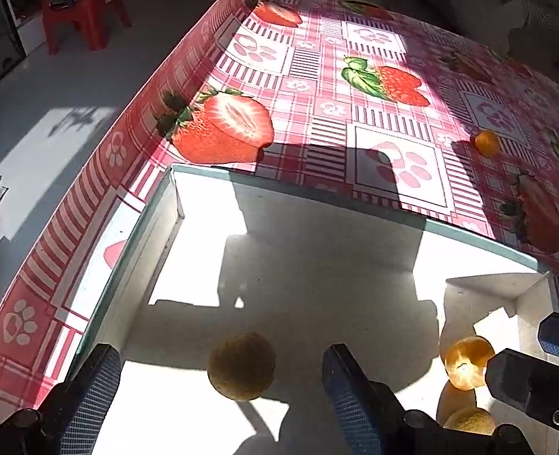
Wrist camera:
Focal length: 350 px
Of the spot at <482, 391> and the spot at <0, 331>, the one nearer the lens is the spot at <0, 331>.
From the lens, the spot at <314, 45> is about 32.9 centimetres away.
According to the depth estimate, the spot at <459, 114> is 28.5 centimetres from the camera.
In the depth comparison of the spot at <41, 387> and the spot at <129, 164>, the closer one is the spot at <41, 387>.
